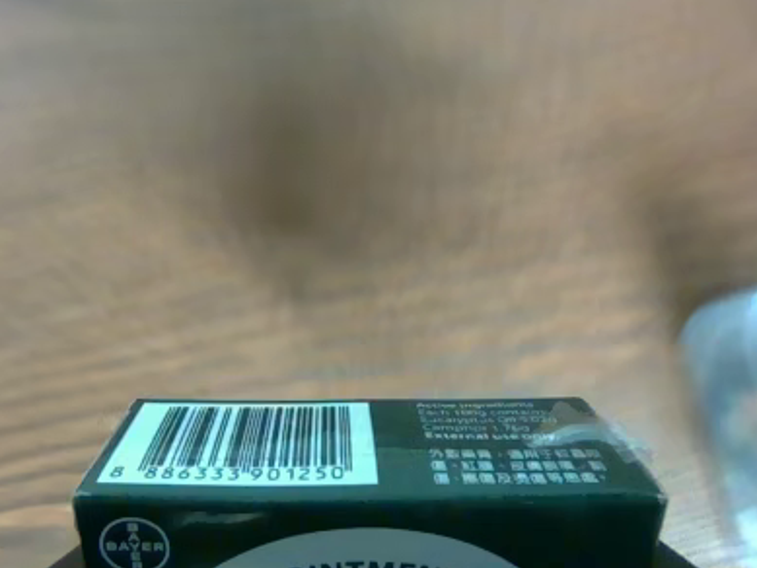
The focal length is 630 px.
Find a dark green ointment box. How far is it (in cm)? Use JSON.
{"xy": [370, 535], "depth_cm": 6.5}
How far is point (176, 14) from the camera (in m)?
0.294
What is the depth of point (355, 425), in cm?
7.8
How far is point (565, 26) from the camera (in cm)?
28.0
